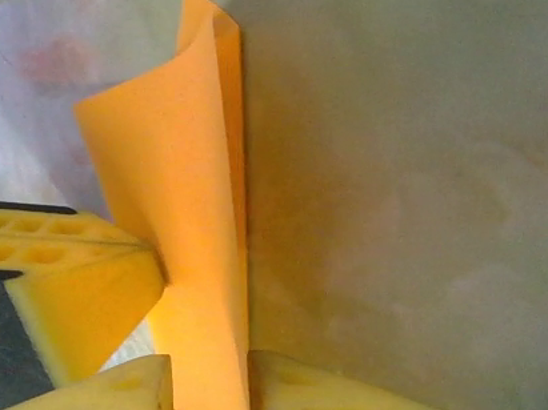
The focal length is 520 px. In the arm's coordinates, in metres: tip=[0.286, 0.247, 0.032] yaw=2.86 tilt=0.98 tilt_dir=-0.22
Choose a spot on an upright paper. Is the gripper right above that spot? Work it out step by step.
Upright paper: pixel (191, 187)
Where the gripper would land: (293, 329)
Gap right in the image ≈ -0.029 m
Gap up in the image ≈ 0.021 m
Image right, in the arm's axes = (cos(yaw), sin(yaw)) = (cos(2.86), sin(2.86)) = (-0.961, 0.278)
Image up, in the arm's axes = (-sin(yaw), cos(yaw)) = (-0.278, -0.961)
Move = gap right × image right + gap up × image up = -0.029 × (-0.961, 0.278) + 0.021 × (-0.278, -0.961) = (0.022, -0.028) m
New position = tip + move = (0.286, 0.247) + (0.022, -0.028) = (0.308, 0.219) m
Distance to move = √(0.022² + (-0.028)²) = 0.036 m
Lined up (within 0.02 m)? 0.036 ≥ 0.02, so no
